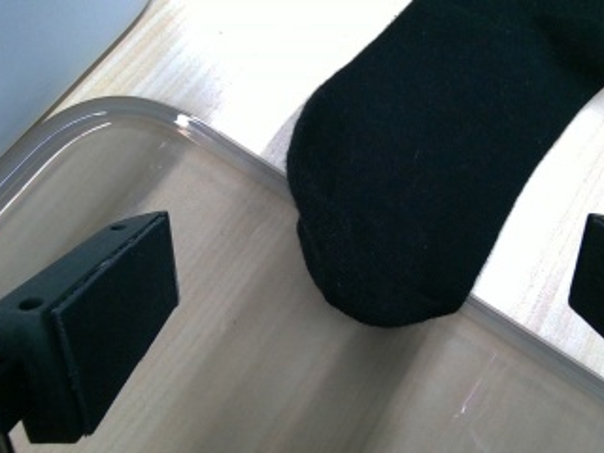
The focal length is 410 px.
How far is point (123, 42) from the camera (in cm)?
14.4
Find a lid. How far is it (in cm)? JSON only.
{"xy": [267, 374], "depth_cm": 12.6}
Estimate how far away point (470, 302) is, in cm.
14.3
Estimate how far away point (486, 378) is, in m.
0.14
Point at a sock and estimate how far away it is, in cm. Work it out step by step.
Pixel: (429, 127)
Opposite edges: (349, 63), (520, 188)
Apparent size = sqrt((520 - 349)^2 + (188 - 63)^2) = 212 px
Real size ≈ 8.1 cm
Distance from the camera = focal length * real size / apparent size = 410 * 8.1 / 212 = 15.7 cm
